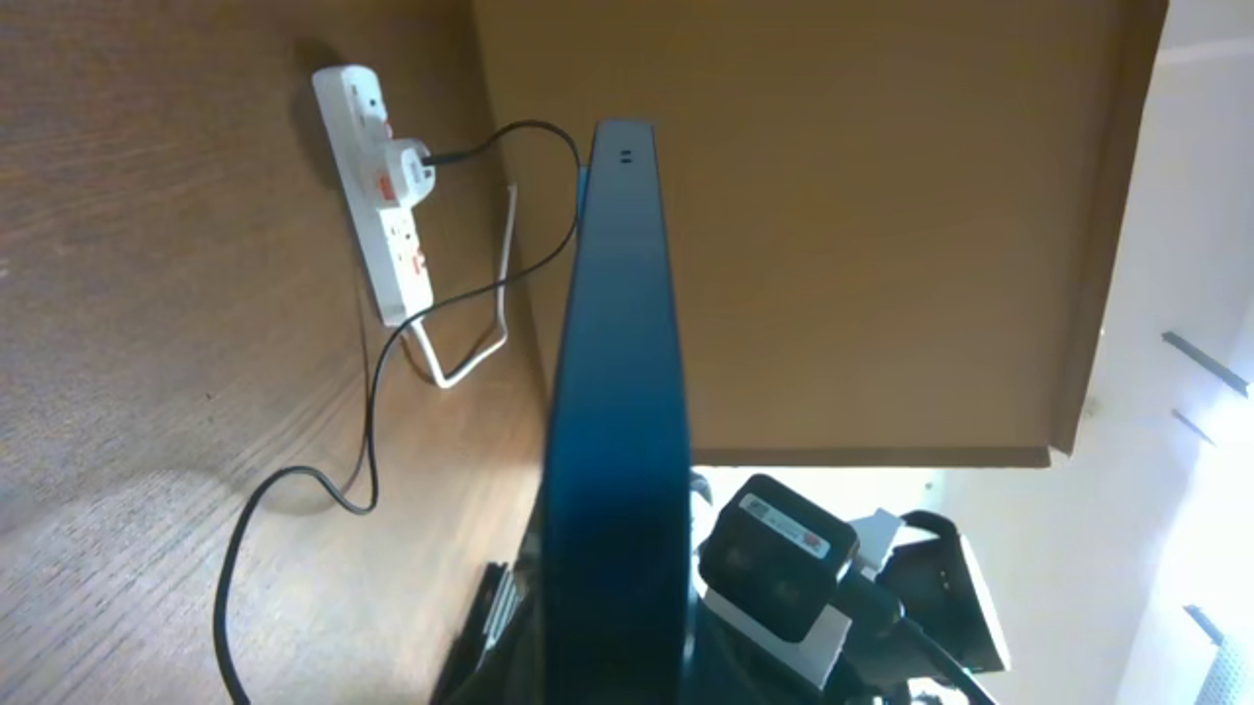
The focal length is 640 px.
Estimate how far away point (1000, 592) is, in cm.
286.9
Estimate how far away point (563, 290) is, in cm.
94.6
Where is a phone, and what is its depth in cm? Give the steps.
Location: (618, 392)
Edge pixels: (551, 412), (686, 412)
Size in pixels = 686 - 551 = 135 px
True size ≈ 1.6 cm
Depth = focal length * true size / size in pixels = 640 * 1.6 / 135 = 7.6 cm
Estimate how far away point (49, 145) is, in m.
0.276
